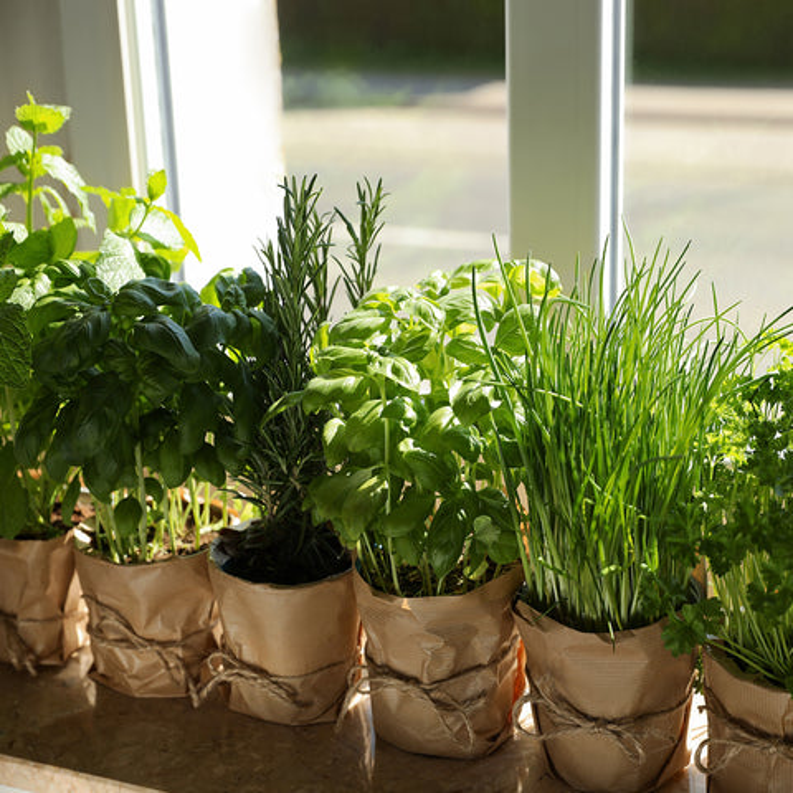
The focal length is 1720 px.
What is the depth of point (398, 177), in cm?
150.6
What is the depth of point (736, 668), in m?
1.155
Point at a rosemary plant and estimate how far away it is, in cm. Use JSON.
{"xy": [289, 379], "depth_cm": 129.0}
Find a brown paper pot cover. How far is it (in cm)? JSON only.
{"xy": [443, 668], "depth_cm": 123.6}
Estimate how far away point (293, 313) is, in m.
1.277
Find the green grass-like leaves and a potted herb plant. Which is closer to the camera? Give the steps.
Green grass-like leaves: at (613, 440), depth ≈ 115.3 cm
Potted herb plant: at (275, 479), depth ≈ 130.5 cm
Compare the depths: 115.3 < 130.5
Closer to the camera: green grass-like leaves
